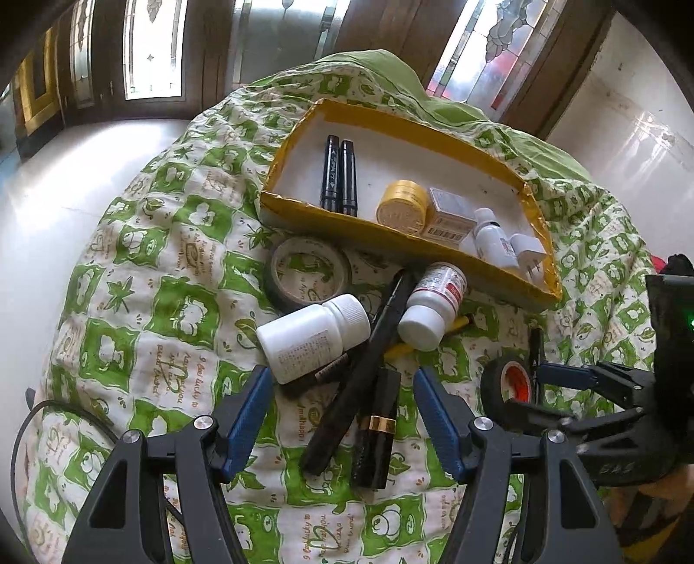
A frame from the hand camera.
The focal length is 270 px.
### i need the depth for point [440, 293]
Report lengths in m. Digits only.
0.164

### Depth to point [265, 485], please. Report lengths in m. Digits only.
0.109

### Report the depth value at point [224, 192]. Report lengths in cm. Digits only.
18.4

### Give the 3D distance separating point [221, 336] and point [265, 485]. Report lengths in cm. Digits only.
8.6

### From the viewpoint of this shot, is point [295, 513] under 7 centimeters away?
no

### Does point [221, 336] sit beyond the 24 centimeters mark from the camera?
no

